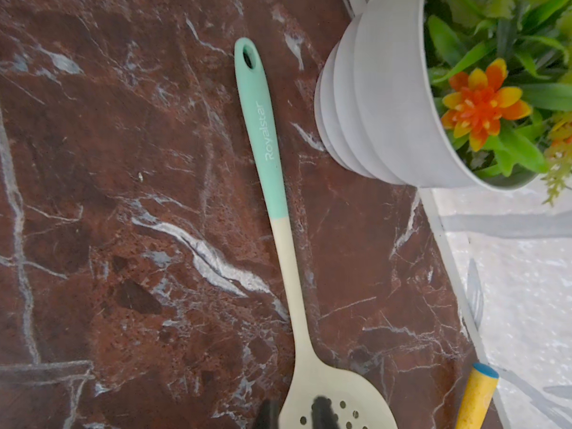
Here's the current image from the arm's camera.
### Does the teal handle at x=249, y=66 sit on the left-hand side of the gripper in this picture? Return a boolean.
True

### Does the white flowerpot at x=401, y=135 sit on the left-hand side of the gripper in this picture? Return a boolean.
False

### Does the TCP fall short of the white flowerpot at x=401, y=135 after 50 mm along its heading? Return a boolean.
True

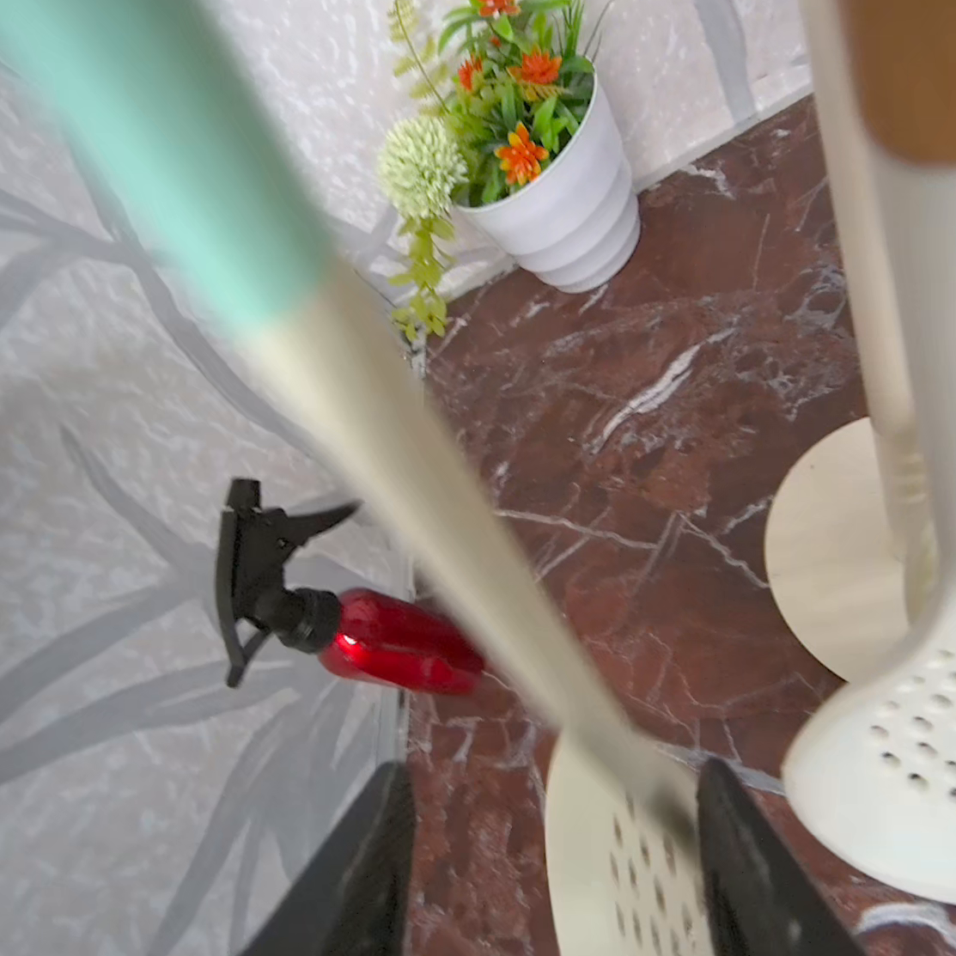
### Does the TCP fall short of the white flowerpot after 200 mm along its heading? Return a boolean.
True

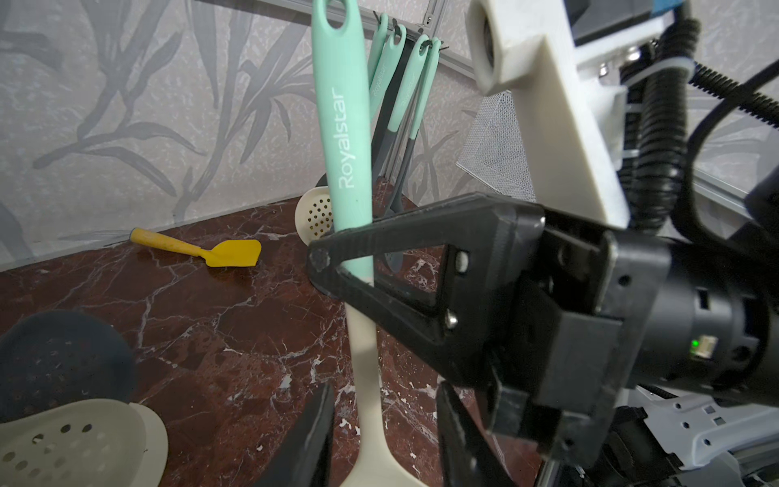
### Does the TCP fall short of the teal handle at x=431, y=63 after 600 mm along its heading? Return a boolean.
False

